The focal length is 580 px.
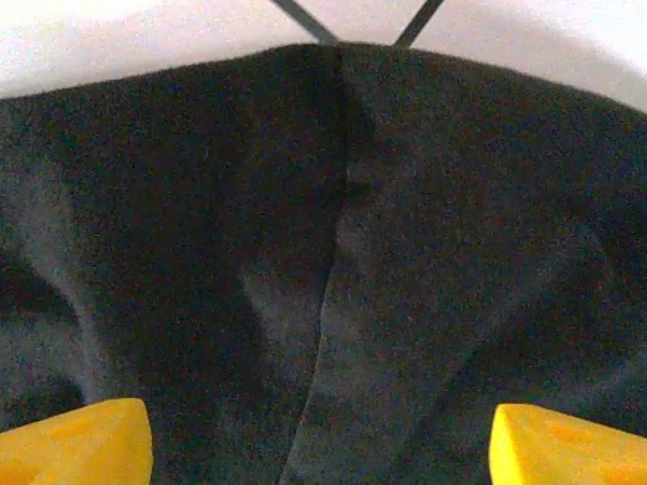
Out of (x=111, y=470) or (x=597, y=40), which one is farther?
(x=597, y=40)

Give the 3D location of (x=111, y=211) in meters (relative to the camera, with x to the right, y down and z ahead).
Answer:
(-0.050, -0.007, 0.135)

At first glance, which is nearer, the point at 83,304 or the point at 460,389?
the point at 83,304

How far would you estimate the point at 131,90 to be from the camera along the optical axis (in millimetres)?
135

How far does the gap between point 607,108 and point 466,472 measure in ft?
0.356

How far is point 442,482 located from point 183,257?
3.74 inches

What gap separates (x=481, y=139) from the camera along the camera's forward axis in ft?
0.510

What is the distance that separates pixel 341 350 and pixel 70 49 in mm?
98

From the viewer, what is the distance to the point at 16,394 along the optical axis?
5.37 inches

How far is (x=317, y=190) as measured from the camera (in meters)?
0.150

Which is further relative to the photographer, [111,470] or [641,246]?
[641,246]

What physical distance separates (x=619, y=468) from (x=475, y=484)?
0.104 metres

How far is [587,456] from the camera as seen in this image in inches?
2.91

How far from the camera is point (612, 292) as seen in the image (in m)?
0.173

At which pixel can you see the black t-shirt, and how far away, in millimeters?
(332, 246), 152 millimeters

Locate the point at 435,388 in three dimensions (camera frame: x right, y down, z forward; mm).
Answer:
(30, 39, 159)

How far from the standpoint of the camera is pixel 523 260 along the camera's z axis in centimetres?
16.2

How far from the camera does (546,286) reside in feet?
0.542
